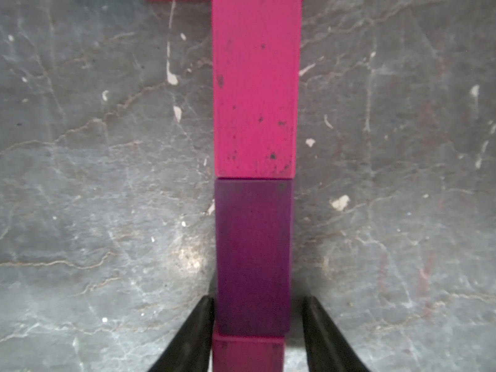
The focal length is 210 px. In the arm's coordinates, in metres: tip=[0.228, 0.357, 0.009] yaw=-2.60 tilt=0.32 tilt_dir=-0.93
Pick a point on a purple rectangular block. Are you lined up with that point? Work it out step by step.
Purple rectangular block: at (253, 257)
Where the gripper would land: (262, 305)
Error right in the image: about -0.003 m
Error up in the image: about 0.028 m
Image right, in the arm's axes = (cos(yaw), sin(yaw)) = (cos(-2.60), sin(-2.60)) = (-0.857, -0.516)
Image up, in the arm's axes = (-sin(yaw), cos(yaw)) = (0.516, -0.857)
Move = error right * image right + error up * image up = -0.003 * (-0.857, -0.516) + 0.028 * (0.516, -0.857) = (0.017, -0.022) m
Target = tip + move = (0.228, 0.357) + (0.017, -0.022) = (0.245, 0.335) m
Distance to move = sqrt(0.017^2 + (-0.022)^2) = 0.028 m
Lined up (within 0.02 m)? 0.028 >= 0.02, so no
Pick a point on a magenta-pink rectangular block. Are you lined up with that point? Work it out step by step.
Magenta-pink rectangular block: at (254, 90)
Where the gripper would land: (262, 305)
Error right in the image: about -0.002 m
Error up in the image: about 0.083 m
Image right, in the arm's axes = (cos(yaw), sin(yaw)) = (cos(-2.60), sin(-2.60)) = (-0.857, -0.516)
Image up, in the arm's axes = (-sin(yaw), cos(yaw)) = (0.516, -0.857)
Move = error right * image right + error up * image up = -0.002 * (-0.857, -0.516) + 0.083 * (0.516, -0.857) = (0.045, -0.070) m
Target = tip + move = (0.228, 0.357) + (0.045, -0.070) = (0.273, 0.287) m
Distance to move = sqrt(0.045^2 + (-0.070)^2) = 0.083 m
Lined up (within 0.02 m)? 0.083 >= 0.02, so no
